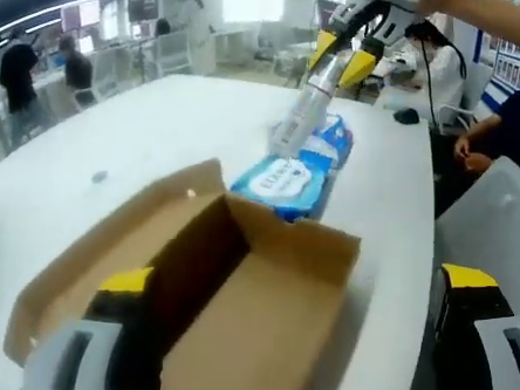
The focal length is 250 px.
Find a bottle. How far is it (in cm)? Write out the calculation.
Location: (306, 116)
Opposite edges: (280, 155), (342, 61)
Span in the image = √((342 − 280)² + (155 − 61)²) = 113 px
Real span ≈ 12.0 cm
Distance = focal length × real span ÷ span in the image = 250 × 12.0 ÷ 113 = 26.5 cm
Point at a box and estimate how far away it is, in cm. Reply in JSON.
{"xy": [251, 286], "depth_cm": 25.3}
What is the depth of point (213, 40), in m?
3.842
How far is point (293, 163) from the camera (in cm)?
41.2
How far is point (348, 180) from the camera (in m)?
0.435
